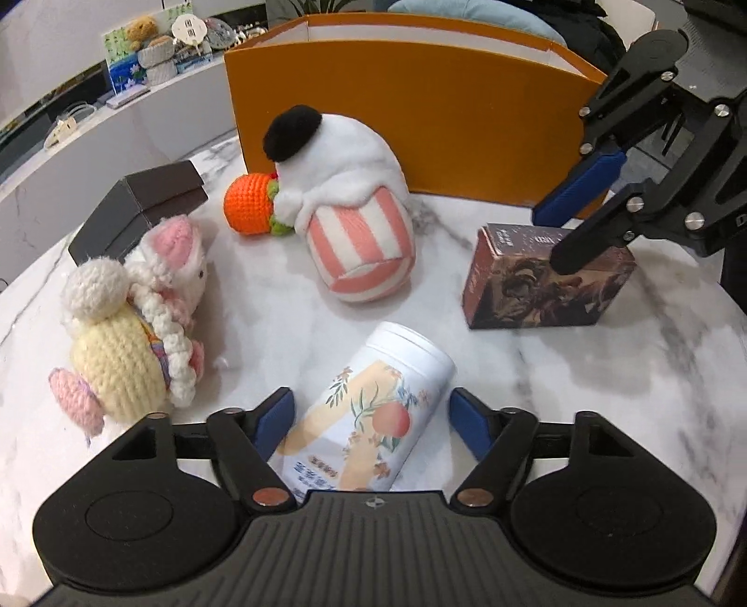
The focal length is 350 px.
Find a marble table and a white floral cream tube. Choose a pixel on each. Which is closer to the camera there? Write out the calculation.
Marble table: pixel (584, 374), depth ≈ 16.7 cm
White floral cream tube: pixel (374, 402), depth ≈ 13.4 cm
Comparison: 13.4 < 16.7
Closer to the camera: white floral cream tube
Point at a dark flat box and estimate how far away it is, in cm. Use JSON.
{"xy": [140, 206], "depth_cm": 13.8}
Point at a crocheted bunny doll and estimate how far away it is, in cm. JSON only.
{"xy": [131, 327], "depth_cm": 11.5}
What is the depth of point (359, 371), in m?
0.142
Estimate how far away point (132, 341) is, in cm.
11.3
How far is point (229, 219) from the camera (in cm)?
20.6
